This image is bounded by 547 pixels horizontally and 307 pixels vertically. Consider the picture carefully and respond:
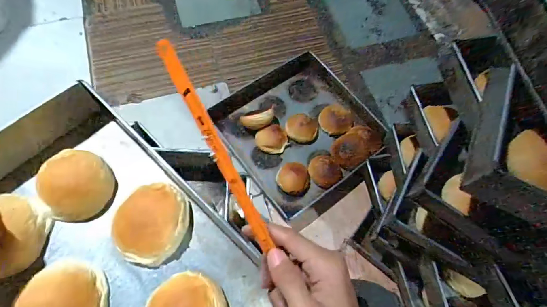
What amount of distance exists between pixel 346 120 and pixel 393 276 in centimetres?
46.0

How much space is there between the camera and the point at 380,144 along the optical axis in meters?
0.902

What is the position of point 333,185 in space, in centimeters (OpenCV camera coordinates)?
(17.3, 9.1, 91.4)

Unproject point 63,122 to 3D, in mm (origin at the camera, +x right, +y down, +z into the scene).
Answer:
(-306, -46, 464)

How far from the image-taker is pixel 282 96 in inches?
41.56

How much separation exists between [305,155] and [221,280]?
0.597 m

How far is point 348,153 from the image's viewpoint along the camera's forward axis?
0.921 meters

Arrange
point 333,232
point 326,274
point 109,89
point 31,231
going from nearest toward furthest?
point 326,274 → point 31,231 → point 333,232 → point 109,89

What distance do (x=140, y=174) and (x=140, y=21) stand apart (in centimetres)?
89.4

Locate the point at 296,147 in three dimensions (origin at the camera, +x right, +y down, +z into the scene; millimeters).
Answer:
(70, -19, 978)

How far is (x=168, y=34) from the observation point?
3.700 ft

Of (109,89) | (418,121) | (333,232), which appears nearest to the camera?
(418,121)

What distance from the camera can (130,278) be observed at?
0.415m

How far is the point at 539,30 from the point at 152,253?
54.5cm

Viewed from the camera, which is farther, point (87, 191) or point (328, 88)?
point (328, 88)

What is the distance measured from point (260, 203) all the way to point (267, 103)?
1.147ft

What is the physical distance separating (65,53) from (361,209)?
1.060 m

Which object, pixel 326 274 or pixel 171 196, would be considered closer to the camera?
pixel 326 274

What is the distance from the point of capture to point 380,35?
1138 mm

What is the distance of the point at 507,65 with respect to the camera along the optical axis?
398 millimetres

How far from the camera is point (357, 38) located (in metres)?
1.164

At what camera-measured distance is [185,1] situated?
1.208 m
